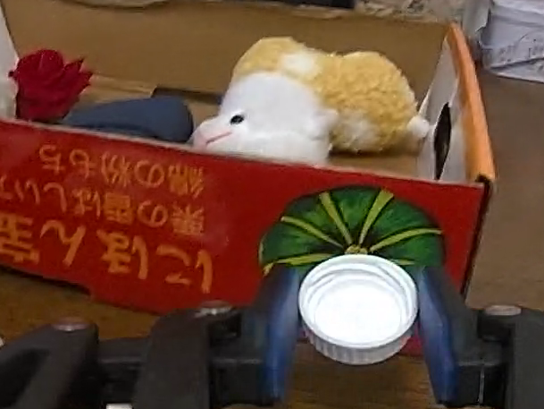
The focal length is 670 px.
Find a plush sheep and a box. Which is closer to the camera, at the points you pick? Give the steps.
Plush sheep: at (295, 101), depth ≈ 31.3 cm
Box: at (151, 226), depth ≈ 21.0 cm
Compare the depths: 21.0 < 31.3
Closer to the camera: box
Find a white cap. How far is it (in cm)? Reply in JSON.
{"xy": [359, 299], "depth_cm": 12.7}
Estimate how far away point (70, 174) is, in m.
0.205
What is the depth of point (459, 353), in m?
0.097
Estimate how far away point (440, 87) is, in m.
0.375
